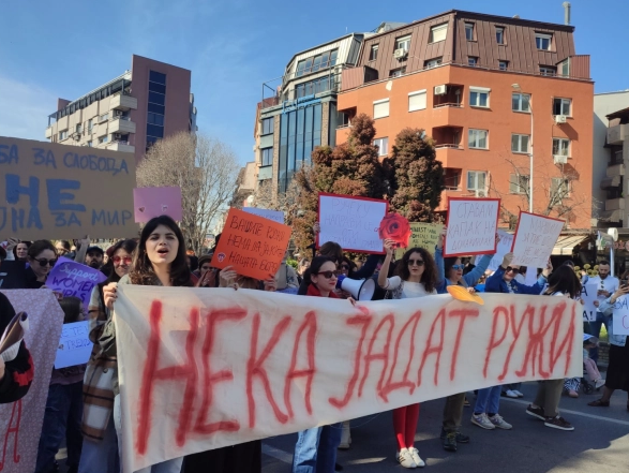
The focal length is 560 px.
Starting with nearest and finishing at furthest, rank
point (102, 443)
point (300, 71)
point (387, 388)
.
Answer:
1. point (102, 443)
2. point (387, 388)
3. point (300, 71)

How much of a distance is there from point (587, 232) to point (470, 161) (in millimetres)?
7436

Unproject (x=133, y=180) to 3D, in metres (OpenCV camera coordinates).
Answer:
(-1.77, -0.54, 5.52)

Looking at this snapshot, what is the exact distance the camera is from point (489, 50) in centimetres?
3350

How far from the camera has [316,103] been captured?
133ft

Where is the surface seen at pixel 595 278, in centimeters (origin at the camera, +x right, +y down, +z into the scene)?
(425, 63, 832)

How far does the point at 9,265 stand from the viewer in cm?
446

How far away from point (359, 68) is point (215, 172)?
512 inches

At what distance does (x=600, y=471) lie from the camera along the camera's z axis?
4.42m

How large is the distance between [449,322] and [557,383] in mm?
1959

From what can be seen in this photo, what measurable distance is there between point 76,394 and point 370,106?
3374cm

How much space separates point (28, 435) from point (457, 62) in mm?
32860

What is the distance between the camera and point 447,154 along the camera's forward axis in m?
32.2

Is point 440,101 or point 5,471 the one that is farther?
point 440,101

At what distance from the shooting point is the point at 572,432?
5474 millimetres

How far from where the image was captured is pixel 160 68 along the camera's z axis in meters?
60.4

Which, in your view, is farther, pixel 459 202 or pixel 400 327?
pixel 459 202

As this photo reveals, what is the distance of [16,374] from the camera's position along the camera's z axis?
222 cm

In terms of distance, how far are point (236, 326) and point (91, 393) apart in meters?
0.82

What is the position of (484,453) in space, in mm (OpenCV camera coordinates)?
(1483, 1884, 4798)

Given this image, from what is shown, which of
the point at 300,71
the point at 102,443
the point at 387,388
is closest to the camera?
the point at 102,443

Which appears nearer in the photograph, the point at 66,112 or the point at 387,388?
the point at 387,388

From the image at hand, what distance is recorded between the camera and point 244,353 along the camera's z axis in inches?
127
